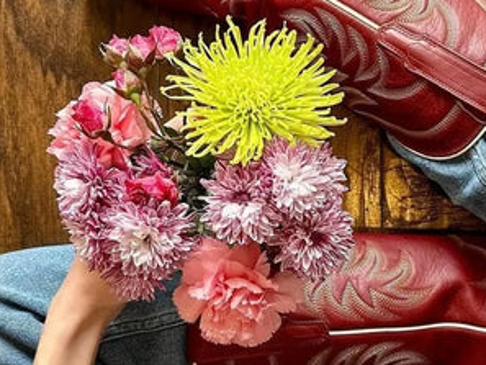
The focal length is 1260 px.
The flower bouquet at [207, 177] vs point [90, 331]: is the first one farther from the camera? No
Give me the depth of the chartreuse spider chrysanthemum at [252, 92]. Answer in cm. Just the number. 67.9
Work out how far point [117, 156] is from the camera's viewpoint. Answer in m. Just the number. 0.708
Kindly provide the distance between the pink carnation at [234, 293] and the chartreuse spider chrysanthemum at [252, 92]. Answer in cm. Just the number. 11.6
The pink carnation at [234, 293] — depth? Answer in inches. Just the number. 27.8
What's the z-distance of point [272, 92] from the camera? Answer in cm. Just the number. 68.1
